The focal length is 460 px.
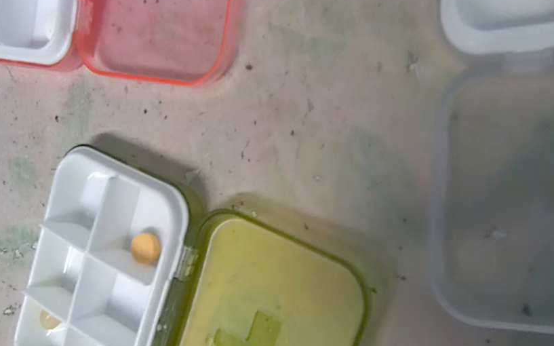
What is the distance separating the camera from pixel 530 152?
0.447 ft

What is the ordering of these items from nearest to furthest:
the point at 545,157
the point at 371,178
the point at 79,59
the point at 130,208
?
the point at 545,157 < the point at 371,178 < the point at 130,208 < the point at 79,59

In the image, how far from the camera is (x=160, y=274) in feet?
0.557

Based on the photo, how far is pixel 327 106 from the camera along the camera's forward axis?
0.164m

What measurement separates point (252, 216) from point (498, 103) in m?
0.090

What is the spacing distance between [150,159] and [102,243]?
3.7 cm

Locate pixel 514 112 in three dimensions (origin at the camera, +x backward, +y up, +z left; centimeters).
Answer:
(-13.9, 1.6, -7.2)

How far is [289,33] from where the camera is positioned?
0.565 ft

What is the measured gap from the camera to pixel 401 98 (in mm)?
153

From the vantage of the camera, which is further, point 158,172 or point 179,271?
point 158,172

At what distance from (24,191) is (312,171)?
0.478 ft

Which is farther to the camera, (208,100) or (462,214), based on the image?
(208,100)

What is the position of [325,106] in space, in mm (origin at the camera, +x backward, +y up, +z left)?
(-164, 21, -18)

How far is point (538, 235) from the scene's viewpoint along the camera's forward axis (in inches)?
5.23

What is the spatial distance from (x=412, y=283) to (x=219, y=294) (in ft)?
0.240

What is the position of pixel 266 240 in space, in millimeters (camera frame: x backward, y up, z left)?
(-168, -24, 4)

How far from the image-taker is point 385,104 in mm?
156

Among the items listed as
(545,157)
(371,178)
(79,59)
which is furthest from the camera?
(79,59)

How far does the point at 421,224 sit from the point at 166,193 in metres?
0.092

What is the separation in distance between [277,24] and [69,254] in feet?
0.403

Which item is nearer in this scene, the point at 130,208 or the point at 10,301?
the point at 130,208

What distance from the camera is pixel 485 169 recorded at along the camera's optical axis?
141 millimetres

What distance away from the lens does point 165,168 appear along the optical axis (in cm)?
19.0
